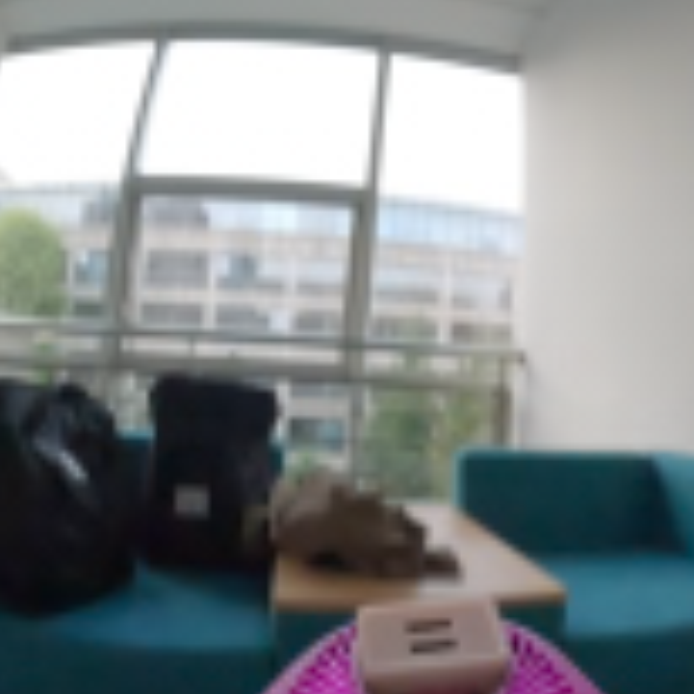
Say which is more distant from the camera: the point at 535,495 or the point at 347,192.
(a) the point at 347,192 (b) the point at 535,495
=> (a)
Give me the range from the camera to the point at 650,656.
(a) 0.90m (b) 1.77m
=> (a)
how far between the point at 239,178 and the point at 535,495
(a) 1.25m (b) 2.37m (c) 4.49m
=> (b)
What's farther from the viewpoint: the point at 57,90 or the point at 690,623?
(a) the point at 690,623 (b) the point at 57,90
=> (b)
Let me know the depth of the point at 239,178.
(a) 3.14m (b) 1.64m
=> (a)
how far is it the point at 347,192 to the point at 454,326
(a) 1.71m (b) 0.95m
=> (b)
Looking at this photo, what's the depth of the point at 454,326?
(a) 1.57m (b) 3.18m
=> (b)
